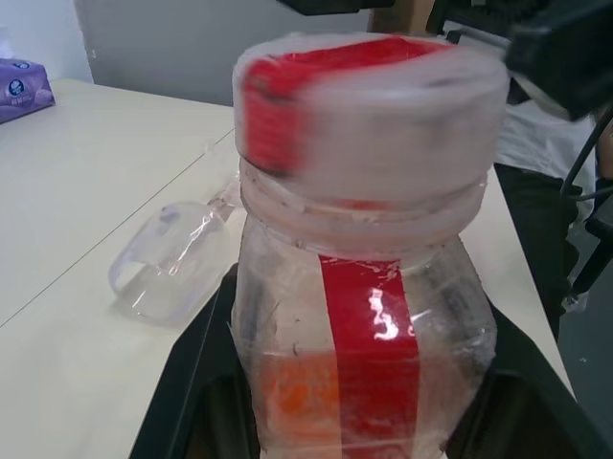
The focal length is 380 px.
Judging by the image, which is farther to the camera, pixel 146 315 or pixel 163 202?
pixel 163 202

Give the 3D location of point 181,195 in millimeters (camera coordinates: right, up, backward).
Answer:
(-135, 39, -404)

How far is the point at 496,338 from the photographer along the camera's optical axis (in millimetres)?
62

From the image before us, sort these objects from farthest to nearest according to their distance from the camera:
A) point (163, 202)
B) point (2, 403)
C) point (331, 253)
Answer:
point (163, 202)
point (2, 403)
point (331, 253)

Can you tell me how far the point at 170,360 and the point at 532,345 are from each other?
0.197 feet

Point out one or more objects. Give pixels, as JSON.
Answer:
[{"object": "wine glass", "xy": [165, 266]}]

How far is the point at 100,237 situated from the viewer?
1.111 ft

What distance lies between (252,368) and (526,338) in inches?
1.82

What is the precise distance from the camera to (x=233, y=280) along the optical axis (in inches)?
2.92

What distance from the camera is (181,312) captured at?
10.89 inches

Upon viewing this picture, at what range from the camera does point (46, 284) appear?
0.290 metres

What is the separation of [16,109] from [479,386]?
2.238 feet

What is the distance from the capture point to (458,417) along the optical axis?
0.063 meters

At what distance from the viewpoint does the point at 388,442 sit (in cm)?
6.2

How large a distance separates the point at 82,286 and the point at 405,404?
0.300 m

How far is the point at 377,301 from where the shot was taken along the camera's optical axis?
58mm

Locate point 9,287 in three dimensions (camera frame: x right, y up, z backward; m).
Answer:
(-0.229, -0.043, -0.285)

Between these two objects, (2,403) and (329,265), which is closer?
(329,265)
